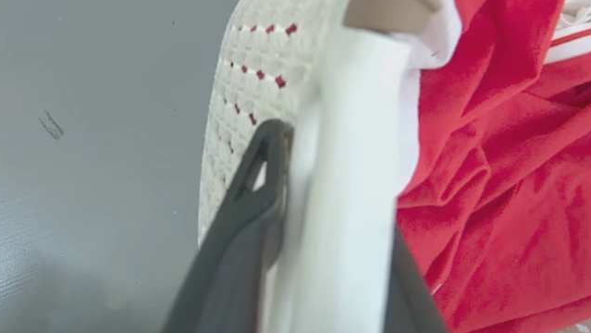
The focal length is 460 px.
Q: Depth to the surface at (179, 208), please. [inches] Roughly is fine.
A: 9 in
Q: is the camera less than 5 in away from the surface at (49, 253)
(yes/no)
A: no
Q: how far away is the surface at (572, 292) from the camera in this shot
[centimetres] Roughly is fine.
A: 22 cm
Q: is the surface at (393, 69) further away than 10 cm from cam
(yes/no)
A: no
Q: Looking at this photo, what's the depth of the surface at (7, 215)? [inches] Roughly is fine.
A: 7 in
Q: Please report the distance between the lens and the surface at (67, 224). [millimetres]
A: 199 mm
